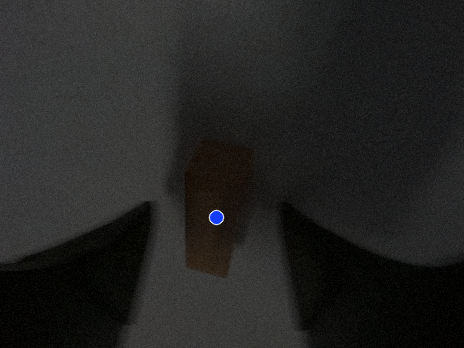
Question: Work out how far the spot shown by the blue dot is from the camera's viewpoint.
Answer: 5.2 inches

